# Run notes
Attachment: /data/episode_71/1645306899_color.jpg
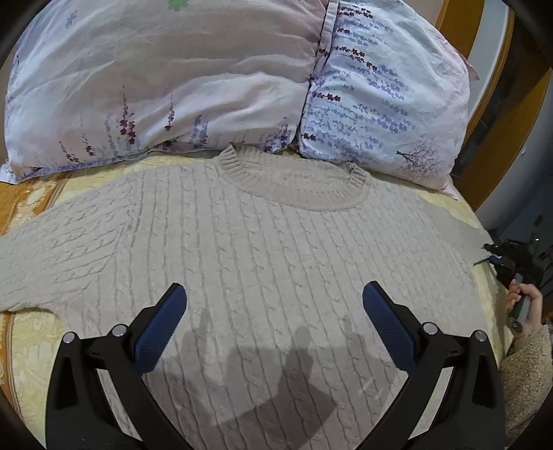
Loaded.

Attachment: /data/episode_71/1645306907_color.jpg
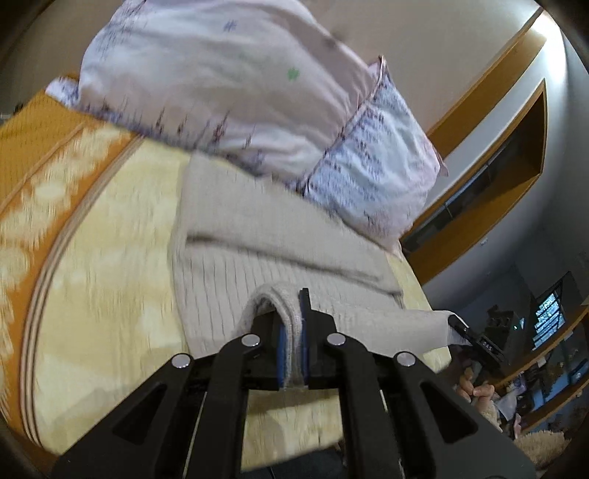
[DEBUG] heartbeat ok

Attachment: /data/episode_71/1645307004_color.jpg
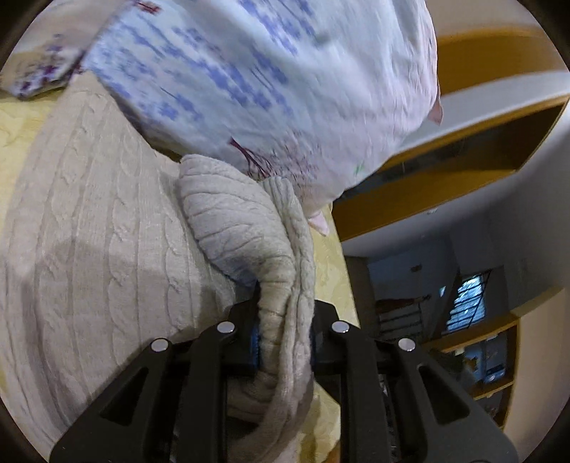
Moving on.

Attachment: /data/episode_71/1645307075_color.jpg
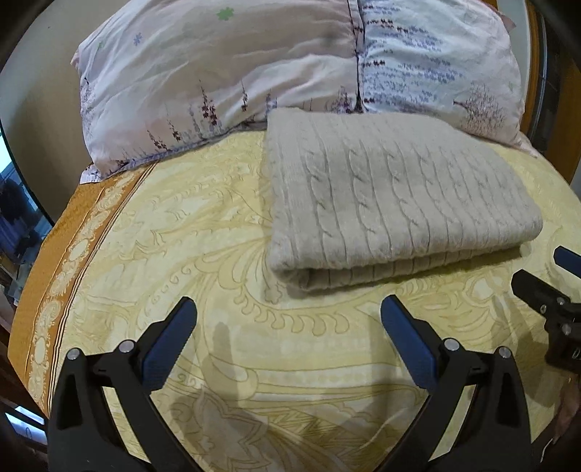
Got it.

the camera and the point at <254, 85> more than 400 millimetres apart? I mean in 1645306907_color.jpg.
No
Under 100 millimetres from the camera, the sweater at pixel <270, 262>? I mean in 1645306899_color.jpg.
No
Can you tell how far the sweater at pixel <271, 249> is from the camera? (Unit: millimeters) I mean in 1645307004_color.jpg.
100 millimetres
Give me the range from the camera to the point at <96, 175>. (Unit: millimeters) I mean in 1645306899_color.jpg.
196 millimetres
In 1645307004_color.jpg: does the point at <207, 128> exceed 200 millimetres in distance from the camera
No
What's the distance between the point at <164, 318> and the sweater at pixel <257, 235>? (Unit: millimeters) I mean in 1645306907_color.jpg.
170 millimetres
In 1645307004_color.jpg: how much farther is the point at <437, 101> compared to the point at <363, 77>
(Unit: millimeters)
136 millimetres
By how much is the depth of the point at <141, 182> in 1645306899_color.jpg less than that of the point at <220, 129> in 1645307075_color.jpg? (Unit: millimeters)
104 millimetres
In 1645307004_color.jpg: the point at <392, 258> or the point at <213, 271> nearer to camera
The point at <213, 271>
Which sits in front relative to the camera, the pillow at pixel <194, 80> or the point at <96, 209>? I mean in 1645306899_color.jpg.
The point at <96, 209>
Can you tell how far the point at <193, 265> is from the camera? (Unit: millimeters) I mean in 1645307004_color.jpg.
102 millimetres
